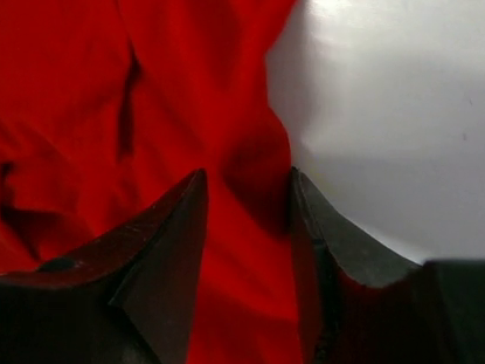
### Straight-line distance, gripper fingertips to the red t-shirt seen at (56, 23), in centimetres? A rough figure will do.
9 cm.

